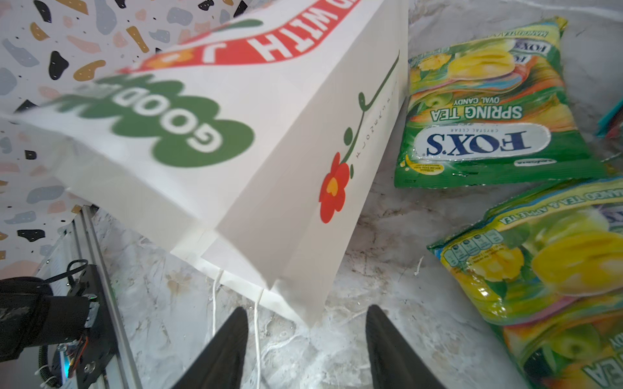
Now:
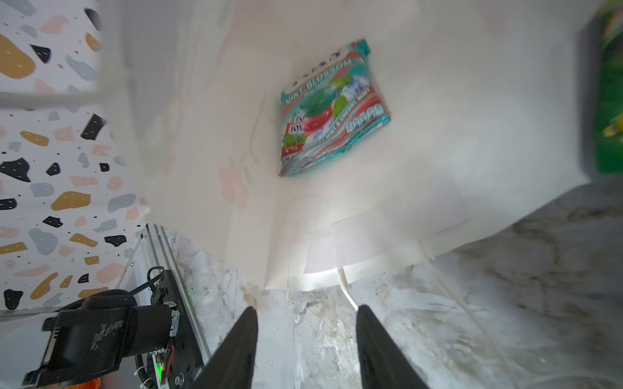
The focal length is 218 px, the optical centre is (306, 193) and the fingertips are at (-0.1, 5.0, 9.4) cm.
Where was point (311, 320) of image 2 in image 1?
[222, 296]
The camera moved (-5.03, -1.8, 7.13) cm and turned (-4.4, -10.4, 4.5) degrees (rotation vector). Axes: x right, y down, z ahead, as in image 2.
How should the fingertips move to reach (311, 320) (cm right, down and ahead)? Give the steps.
Match in image 1: (222, 296)
Lens distortion: small
Corrected for the turn = (222, 296) rotated by (4.4, 10.4, -4.5) degrees = (274, 276)
Shift in y = 276 - 320 = -44 px
Pixels from centre = 276 - 193 = 83 px
Depth = (focal length · move down - pixels from centre · move ahead) / shift = (218 · (-1.8) - 83 · 7.13) / (-44) = (-392.4 - 591.79) / (-44) = -984.19 / (-44) = 22.4 cm
Right of the camera ≈ 0.5 cm
Down from the camera ≈ 12.2 cm
Offset = (right, down, depth) - fingertips = (0.5, 12.2, 22.4) - (-0.1, 5.0, 9.4) = (0.6, 7.2, 13.0) cm
Would closing now pinch that exact spot? no
